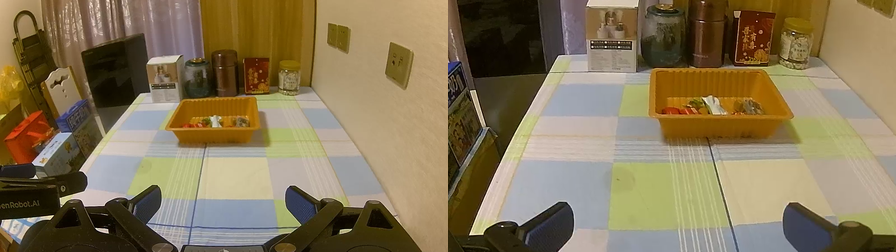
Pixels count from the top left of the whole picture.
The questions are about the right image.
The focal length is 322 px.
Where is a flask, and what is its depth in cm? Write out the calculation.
Pixel: (707, 30)
Endpoints: (688, 30), (726, 32)
Size in the image = sqrt((726 - 688)^2 + (32 - 30)^2) = 38 px
Actual size ≈ 10.6 cm
Depth = focal length * actual size / size in the image = 322 * 10.6 / 38 = 89.8 cm
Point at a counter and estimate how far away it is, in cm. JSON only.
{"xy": [687, 182], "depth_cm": 52.4}
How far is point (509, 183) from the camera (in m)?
0.485
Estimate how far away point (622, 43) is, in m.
0.802
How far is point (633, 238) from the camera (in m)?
0.421
